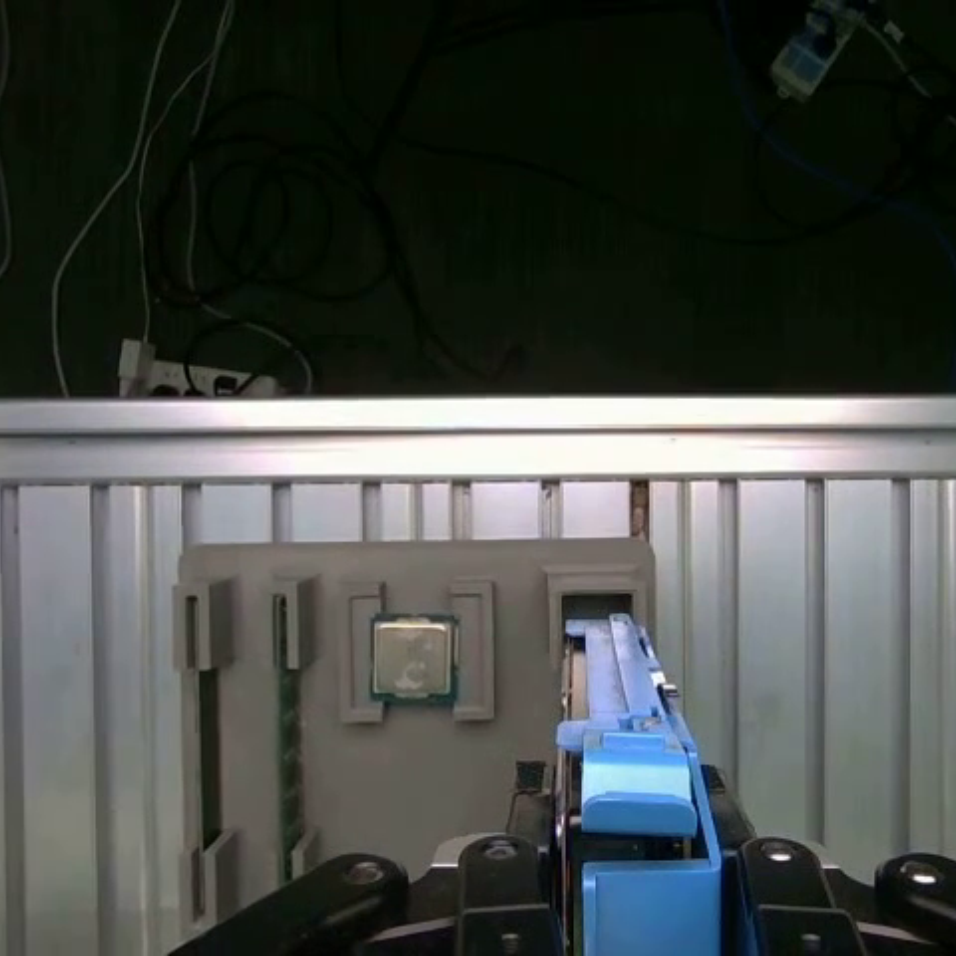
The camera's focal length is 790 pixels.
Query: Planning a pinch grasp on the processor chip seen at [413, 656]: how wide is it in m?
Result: 0.035 meters
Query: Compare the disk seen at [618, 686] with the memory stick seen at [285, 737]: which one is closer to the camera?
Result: the disk
